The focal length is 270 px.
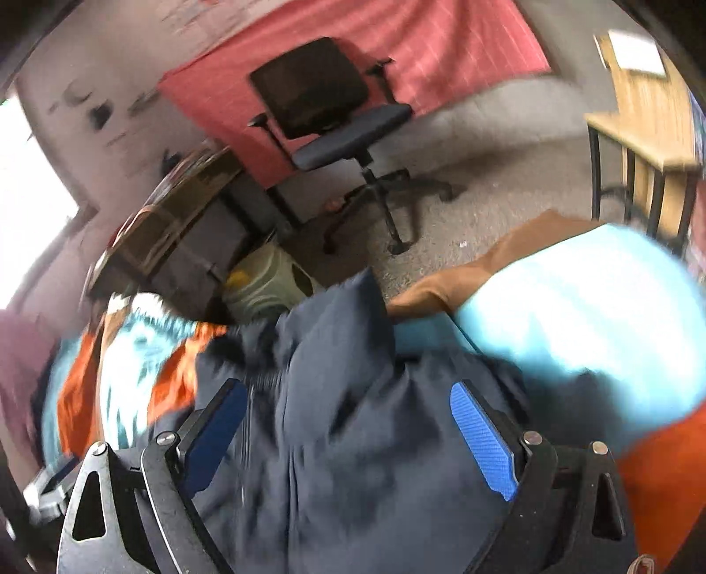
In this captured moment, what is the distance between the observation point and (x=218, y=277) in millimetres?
790

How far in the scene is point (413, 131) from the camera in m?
1.199

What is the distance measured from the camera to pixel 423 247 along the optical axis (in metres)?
1.029

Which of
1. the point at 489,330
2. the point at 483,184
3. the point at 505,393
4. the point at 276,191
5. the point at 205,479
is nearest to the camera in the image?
the point at 205,479

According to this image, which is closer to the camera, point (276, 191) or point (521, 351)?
point (521, 351)

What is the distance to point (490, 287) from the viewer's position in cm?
18.9

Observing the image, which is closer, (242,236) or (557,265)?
(557,265)

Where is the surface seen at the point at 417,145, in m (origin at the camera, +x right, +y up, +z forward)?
(0.368, 0.873, 1.254)

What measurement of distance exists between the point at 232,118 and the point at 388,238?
1045 mm

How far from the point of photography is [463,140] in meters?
1.188

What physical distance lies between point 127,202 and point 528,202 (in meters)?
1.792

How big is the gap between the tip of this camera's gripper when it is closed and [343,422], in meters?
0.063

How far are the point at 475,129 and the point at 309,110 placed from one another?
2.884 ft

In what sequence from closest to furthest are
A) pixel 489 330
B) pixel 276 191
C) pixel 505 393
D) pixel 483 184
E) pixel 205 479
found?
pixel 205 479
pixel 505 393
pixel 489 330
pixel 483 184
pixel 276 191

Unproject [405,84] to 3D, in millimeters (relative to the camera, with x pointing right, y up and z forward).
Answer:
(272, 1077, 973)

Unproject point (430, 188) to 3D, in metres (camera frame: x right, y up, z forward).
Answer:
(0.414, 0.600, 1.247)

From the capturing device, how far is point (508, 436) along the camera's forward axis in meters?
0.071

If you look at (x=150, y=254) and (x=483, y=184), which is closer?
(x=150, y=254)

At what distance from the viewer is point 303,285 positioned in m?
0.943

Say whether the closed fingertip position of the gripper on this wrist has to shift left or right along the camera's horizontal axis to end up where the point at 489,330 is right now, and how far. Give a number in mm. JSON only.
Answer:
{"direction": "right", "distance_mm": 102}

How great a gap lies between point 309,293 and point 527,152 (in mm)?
1375

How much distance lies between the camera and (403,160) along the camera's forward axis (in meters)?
1.333

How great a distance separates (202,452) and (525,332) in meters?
0.196

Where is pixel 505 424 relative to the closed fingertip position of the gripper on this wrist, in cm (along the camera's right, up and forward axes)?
(5.3, -0.5, -5.3)

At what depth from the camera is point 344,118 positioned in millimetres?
1072

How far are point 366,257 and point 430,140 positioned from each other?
0.778m

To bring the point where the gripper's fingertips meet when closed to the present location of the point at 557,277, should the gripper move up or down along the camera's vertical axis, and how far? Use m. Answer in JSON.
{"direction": "up", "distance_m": 0.058}
